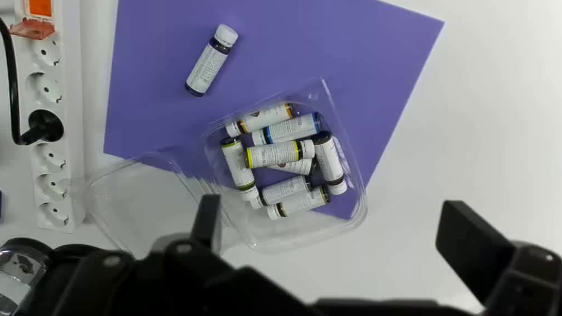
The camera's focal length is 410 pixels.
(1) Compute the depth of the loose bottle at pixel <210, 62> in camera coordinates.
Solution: 42.4 centimetres, roughly.
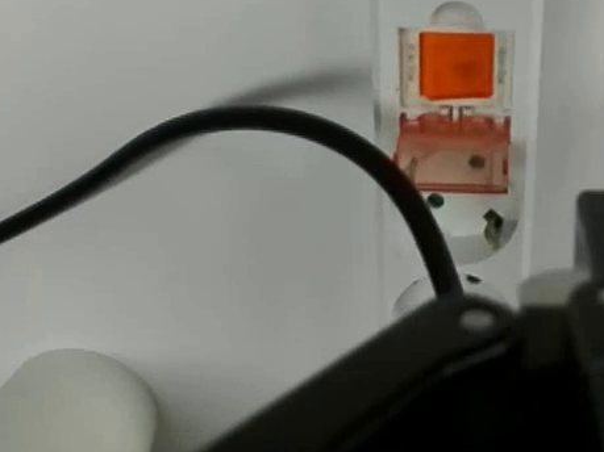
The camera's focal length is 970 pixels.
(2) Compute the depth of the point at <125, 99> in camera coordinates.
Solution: 34.0 centimetres, roughly.
